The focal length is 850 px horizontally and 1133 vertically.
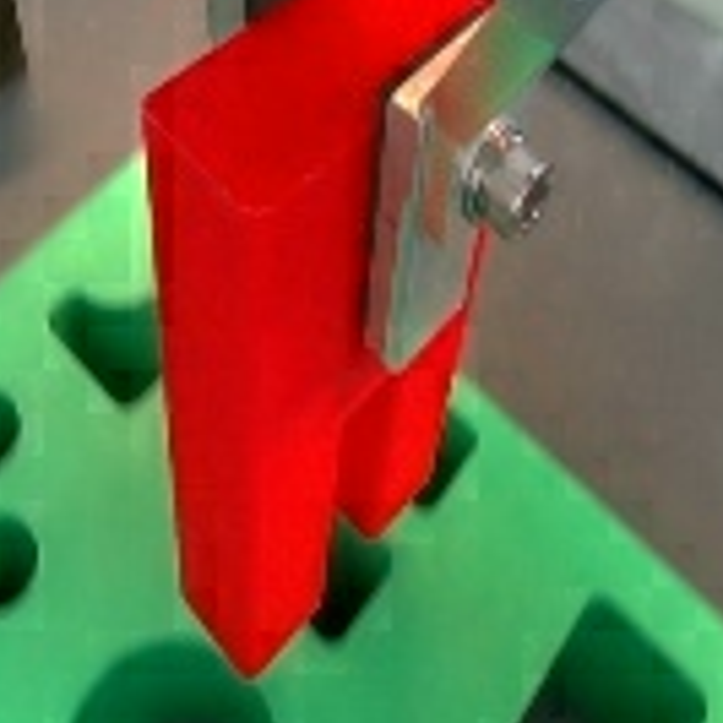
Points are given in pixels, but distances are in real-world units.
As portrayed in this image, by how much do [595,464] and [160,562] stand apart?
16.0cm

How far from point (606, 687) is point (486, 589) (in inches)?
1.99

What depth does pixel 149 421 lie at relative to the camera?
235mm

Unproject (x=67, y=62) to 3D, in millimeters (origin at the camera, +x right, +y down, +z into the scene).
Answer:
(-128, -98, 368)

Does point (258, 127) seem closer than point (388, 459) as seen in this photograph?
Yes

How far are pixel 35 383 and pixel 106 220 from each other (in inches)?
1.95

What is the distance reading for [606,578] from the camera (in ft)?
0.752

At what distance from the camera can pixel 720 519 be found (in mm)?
300

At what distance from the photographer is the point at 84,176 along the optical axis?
34.0cm

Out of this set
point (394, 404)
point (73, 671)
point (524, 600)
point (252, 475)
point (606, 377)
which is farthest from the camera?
point (606, 377)

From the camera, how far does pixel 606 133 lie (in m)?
0.379

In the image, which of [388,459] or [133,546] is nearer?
[388,459]

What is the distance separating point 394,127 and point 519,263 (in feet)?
0.771

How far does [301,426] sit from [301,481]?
0.49 inches

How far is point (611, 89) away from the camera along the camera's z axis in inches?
15.00

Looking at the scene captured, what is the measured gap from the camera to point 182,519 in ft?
0.545

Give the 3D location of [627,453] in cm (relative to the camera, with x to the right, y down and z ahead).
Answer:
(9.3, 2.5, 30.7)

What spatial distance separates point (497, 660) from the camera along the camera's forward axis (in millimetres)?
216

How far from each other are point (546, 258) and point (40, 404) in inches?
7.90

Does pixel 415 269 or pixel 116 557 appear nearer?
pixel 415 269

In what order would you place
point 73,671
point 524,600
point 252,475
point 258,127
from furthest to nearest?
point 524,600, point 73,671, point 252,475, point 258,127

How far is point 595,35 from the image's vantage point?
38.3 centimetres

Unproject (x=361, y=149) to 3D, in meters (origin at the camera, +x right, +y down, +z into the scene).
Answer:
(0.000, -0.022, 0.118)
